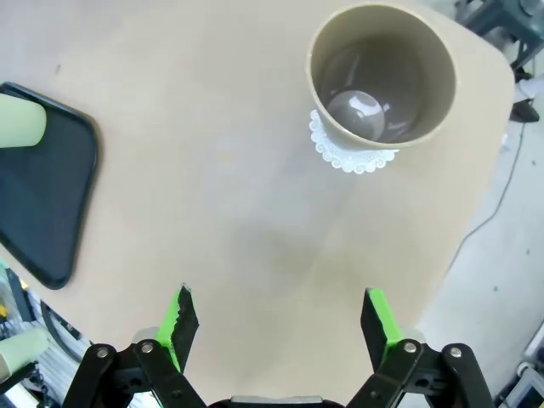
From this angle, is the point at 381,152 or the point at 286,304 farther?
the point at 286,304

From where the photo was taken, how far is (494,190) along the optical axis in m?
1.054

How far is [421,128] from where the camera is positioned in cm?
17.8

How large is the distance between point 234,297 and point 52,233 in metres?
0.288

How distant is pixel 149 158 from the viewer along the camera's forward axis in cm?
33.5

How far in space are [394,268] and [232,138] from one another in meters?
0.221

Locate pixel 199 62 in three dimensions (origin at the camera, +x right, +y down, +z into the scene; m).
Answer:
(-0.087, -0.169, 0.314)

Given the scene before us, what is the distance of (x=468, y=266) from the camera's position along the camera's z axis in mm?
1106

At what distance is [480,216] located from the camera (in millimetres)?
1074

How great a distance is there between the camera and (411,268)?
0.306 meters

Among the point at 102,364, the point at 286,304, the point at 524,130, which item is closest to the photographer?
the point at 102,364

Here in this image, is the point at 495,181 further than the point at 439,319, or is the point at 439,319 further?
the point at 439,319

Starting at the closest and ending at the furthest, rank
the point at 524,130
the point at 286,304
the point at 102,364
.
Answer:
the point at 102,364 < the point at 286,304 < the point at 524,130

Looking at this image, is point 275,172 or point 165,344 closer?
point 165,344

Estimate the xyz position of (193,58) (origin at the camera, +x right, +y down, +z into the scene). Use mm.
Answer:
(-94, -176, 314)

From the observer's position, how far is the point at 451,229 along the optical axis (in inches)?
11.62

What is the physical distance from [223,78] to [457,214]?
29.4cm

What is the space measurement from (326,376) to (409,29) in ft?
1.175

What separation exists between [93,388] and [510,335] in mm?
1681

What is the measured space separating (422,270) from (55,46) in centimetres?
59.8

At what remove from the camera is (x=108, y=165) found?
344 millimetres

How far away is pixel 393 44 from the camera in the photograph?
7.14 inches

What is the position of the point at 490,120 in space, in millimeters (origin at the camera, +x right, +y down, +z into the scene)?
(240, -103, 275)
